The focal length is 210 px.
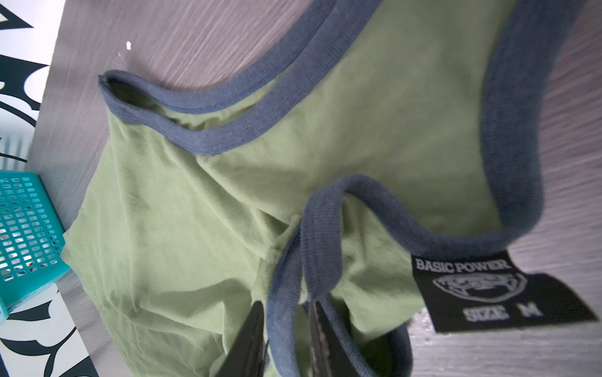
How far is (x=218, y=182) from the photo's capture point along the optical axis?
0.543 feet

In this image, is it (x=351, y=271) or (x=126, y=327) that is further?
(x=126, y=327)

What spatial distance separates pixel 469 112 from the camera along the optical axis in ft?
0.303

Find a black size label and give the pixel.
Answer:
(488,293)

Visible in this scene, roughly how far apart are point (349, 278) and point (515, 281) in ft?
0.233

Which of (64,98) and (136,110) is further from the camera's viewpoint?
(64,98)

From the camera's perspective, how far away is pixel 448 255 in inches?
3.87

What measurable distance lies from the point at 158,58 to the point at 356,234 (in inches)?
8.45

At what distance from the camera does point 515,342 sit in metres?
0.103

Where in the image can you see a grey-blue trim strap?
[322, 229]

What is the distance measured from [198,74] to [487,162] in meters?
0.191

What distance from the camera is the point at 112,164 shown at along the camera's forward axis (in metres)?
0.260

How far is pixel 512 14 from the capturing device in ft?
0.261

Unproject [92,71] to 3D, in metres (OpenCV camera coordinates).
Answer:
(-0.244, -0.133, 0.254)

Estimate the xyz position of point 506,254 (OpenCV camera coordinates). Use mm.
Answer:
(93, 26, 91)

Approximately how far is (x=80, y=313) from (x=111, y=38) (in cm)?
66.5

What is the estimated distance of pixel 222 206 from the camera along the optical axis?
0.167 metres

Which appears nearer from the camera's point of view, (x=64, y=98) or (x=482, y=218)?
(x=482, y=218)

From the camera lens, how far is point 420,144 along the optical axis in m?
0.104
